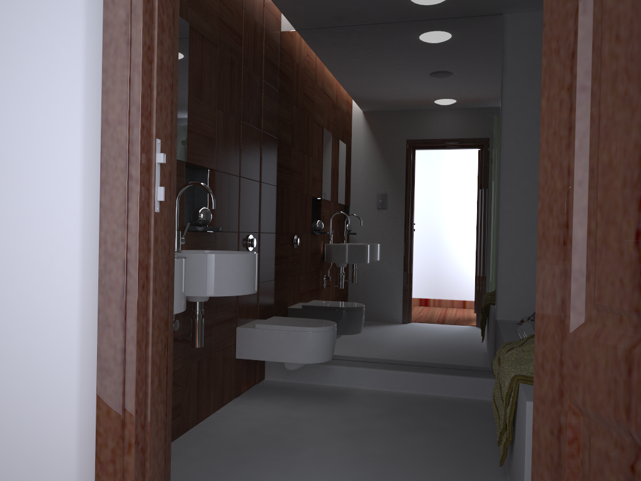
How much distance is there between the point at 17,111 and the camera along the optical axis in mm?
1130

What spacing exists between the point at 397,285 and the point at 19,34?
109 inches

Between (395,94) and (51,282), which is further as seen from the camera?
(395,94)

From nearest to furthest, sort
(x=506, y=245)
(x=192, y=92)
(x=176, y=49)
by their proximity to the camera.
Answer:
(x=176, y=49), (x=192, y=92), (x=506, y=245)

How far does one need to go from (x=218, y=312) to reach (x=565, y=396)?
7.73 feet

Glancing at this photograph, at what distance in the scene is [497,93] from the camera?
11.1 ft

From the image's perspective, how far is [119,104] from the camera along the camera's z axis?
1.01 m

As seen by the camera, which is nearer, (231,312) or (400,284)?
(231,312)

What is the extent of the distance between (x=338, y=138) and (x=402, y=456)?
205 cm

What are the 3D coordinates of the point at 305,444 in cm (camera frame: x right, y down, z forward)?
(-7, 92, 252)

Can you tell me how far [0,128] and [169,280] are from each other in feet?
1.53

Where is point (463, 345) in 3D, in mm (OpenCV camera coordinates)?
(890, 652, 3453)

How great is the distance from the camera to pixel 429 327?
3506 millimetres

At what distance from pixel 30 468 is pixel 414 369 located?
2615 millimetres

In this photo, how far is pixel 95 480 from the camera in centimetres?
103

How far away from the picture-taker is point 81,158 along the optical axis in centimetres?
109

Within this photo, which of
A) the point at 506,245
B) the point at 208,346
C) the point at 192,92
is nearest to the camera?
the point at 192,92

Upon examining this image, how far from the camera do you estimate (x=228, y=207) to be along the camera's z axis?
3025 millimetres

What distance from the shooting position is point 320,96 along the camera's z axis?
3.68 metres

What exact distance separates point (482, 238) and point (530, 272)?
0.35 metres

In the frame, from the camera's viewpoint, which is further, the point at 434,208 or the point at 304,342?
the point at 434,208

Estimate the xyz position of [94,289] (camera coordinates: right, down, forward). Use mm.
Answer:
(-441, 96, 1086)

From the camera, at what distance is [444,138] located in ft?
11.4
